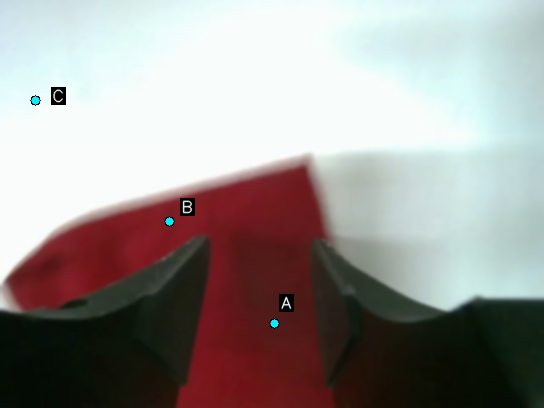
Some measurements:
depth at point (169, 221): 0.18 meters
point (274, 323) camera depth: 0.17 meters
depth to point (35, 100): 0.18 meters
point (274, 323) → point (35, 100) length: 0.18 meters
